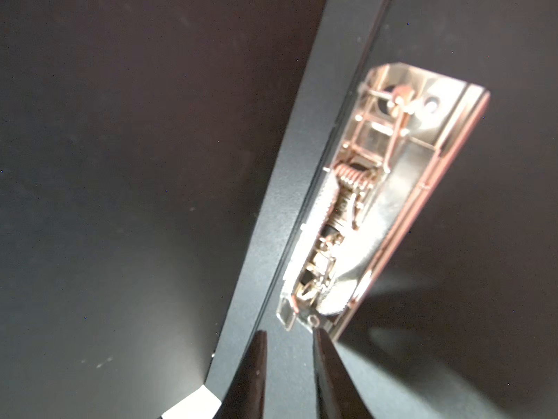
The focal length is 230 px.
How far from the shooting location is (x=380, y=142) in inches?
2.88

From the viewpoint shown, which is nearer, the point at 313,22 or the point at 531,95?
the point at 531,95

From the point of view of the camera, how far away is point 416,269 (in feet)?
0.236

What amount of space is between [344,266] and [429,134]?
0.158 ft

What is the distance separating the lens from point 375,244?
77 mm

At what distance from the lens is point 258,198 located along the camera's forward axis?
103 mm

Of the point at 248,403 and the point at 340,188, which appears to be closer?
the point at 248,403

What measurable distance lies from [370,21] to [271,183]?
0.197ft

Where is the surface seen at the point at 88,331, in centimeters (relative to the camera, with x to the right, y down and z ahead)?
(-6.4, 3.9, 8.2)

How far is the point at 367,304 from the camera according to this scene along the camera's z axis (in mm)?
83

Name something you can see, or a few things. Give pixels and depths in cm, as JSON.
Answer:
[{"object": "metal clip", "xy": [370, 203], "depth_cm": 7.7}]

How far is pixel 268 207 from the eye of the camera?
0.335ft

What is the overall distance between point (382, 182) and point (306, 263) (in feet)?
0.133

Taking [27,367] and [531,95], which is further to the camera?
[27,367]

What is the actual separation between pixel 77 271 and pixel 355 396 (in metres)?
0.083

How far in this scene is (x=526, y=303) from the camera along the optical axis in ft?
0.198

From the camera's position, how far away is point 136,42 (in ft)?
0.181

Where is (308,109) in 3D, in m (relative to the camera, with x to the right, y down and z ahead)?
(0.011, -0.033, 0.083)
